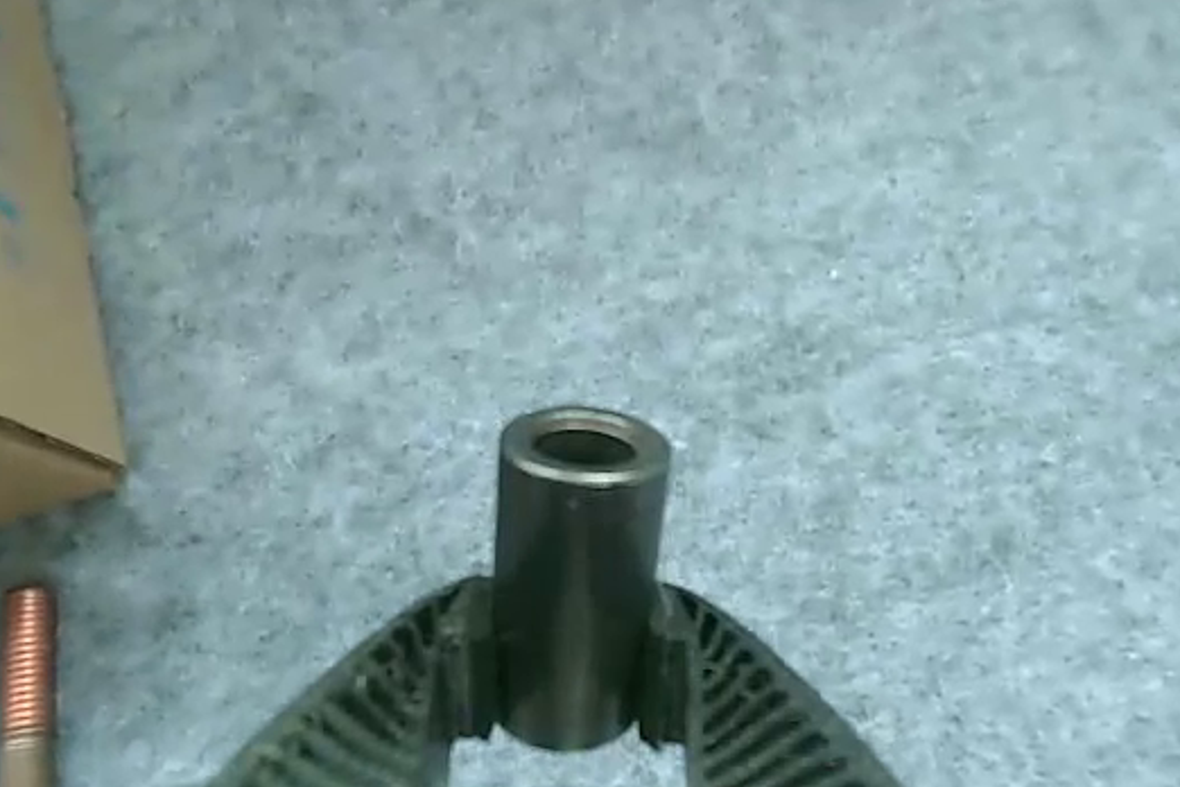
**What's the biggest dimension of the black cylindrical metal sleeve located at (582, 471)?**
approximately 3.9 cm

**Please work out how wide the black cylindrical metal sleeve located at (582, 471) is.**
approximately 1.8 cm

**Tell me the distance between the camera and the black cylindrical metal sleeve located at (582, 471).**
approximately 10.5 cm

